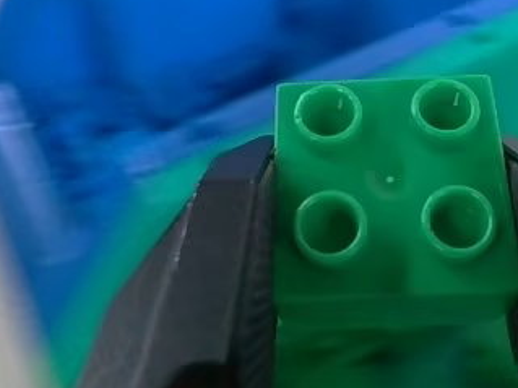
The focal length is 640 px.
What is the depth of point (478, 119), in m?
0.09
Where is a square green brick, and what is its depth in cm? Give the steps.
Location: (392, 195)
Edges: (390, 81), (399, 327)
Apparent size = sqrt((399 - 390)^2 + (327 - 81)^2) = 246 px
True size ≈ 3.3 cm
Distance = focal length * true size / apparent size = 640 * 3.3 / 246 = 8.6 cm
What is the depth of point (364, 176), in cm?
8.5
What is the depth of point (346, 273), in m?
0.08
